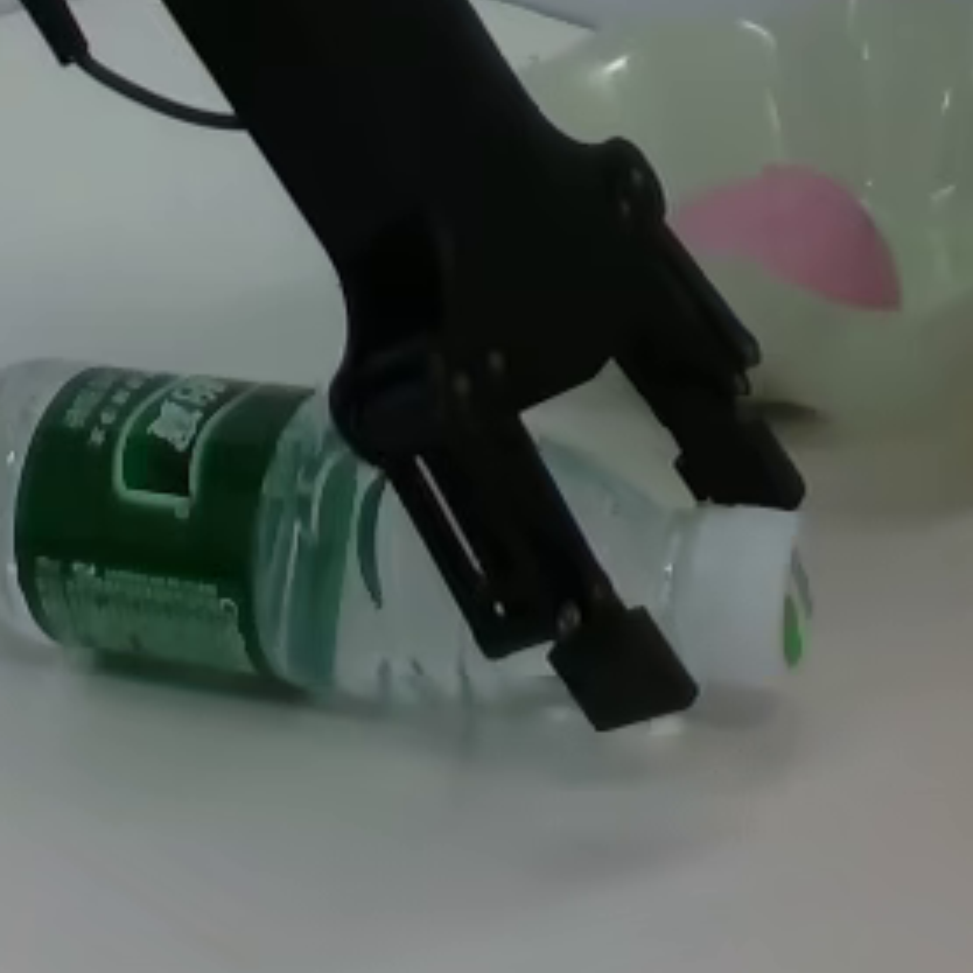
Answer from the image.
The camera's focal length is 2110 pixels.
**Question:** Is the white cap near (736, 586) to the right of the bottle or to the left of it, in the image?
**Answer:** right

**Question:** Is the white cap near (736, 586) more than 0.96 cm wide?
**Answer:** yes

